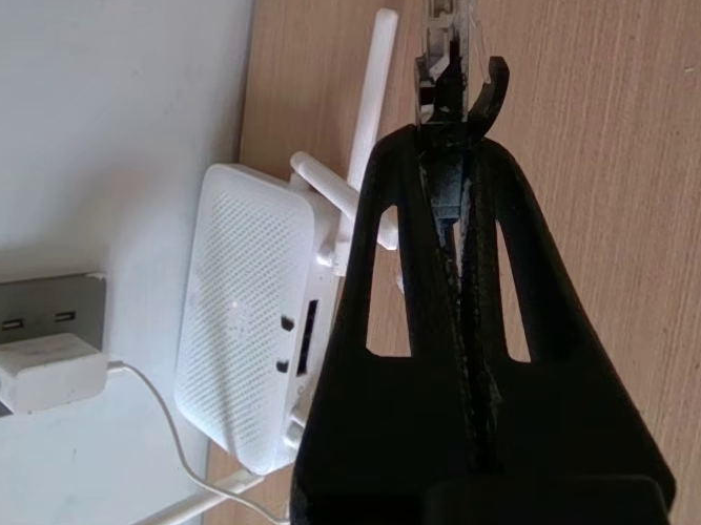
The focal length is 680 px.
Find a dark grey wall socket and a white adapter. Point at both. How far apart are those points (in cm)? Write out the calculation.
Dark grey wall socket: at (14, 311), depth ~ 42.1 cm
White adapter: at (46, 374), depth ~ 41.5 cm
Offset across the image ~ 4.4 cm
Depth offset = 42.1 - 41.5 = 0.6 cm
Total distance = sqrt(offset across the image**2 + depth offset**2) = sqrt(4.4**2 + 0.6**2) = 4.4 cm
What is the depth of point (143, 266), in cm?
48.5
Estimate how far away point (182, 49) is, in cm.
47.3
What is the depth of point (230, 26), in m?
0.50
